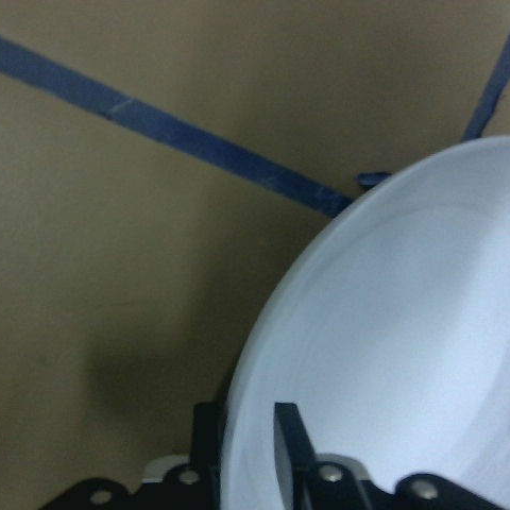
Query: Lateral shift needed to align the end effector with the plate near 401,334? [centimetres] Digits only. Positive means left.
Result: -6.5
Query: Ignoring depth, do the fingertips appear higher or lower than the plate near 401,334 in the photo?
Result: lower
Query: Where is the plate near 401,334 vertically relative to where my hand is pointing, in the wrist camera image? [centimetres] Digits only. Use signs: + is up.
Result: 2.2
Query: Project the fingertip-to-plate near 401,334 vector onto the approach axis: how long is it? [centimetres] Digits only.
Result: 4.0
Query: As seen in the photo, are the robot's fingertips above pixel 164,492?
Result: yes
